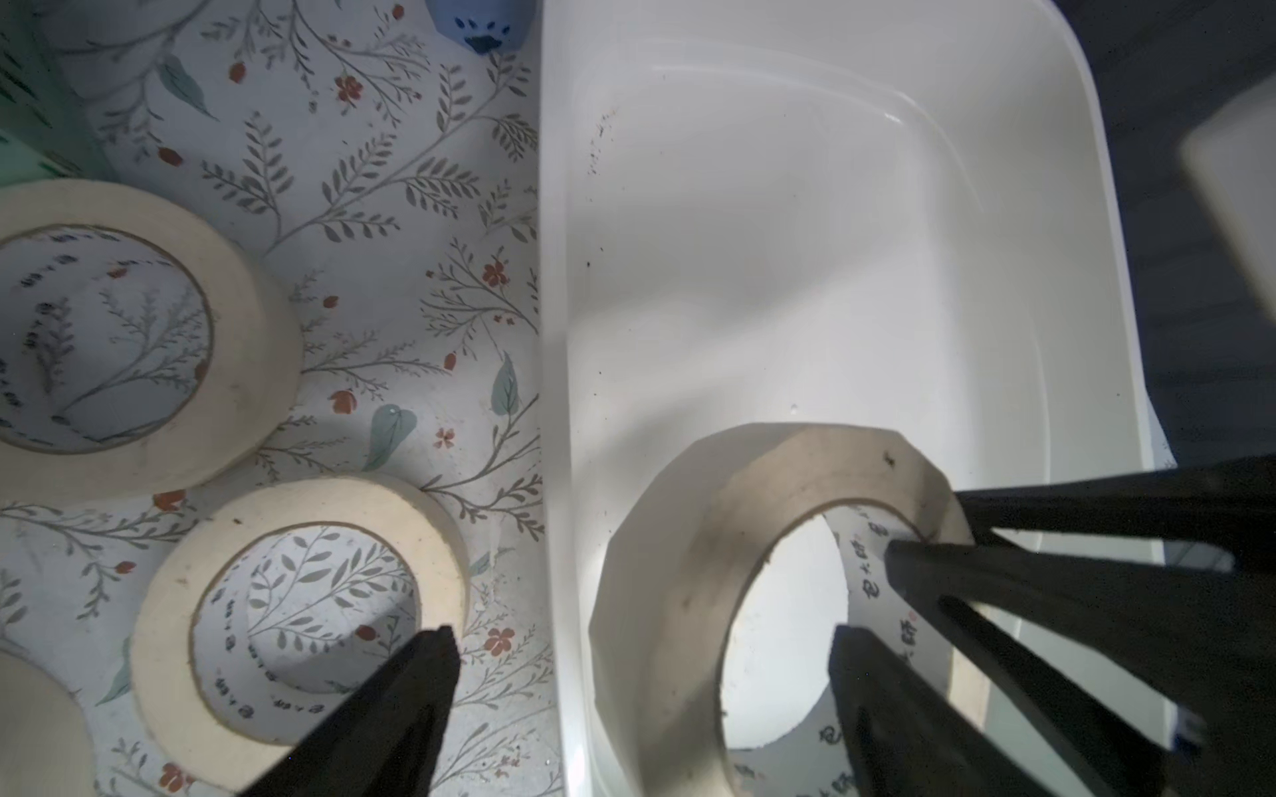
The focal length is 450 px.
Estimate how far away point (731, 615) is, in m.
0.10
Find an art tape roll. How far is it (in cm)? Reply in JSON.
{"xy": [143, 319], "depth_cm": 19.9}
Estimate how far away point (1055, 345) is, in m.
0.31
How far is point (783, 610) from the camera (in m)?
0.27
